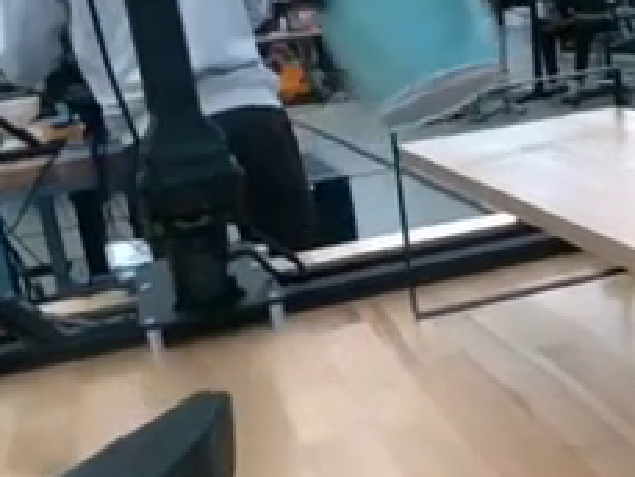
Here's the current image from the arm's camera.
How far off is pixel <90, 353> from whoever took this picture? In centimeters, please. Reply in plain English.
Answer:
Pixel <90, 353> is at a depth of 79.4 centimeters.
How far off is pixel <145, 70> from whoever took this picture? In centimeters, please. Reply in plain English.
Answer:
Pixel <145, 70> is at a depth of 76.0 centimeters.
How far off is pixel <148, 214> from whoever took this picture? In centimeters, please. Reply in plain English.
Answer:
Pixel <148, 214> is at a depth of 77.3 centimeters.
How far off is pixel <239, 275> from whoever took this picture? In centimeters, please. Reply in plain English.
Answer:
Pixel <239, 275> is at a depth of 83.9 centimeters.
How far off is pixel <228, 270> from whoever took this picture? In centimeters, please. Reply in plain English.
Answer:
Pixel <228, 270> is at a depth of 82.1 centimeters.
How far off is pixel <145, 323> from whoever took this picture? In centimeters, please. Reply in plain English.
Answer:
Pixel <145, 323> is at a depth of 78.6 centimeters.
